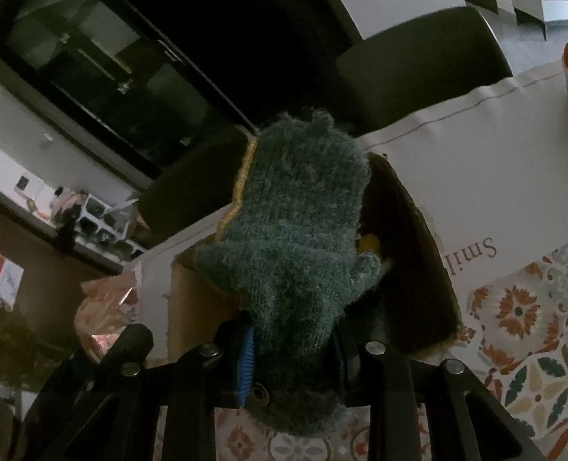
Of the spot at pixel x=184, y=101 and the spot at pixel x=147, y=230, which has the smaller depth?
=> spot at pixel x=184, y=101
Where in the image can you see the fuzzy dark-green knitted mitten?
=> x=303, y=226
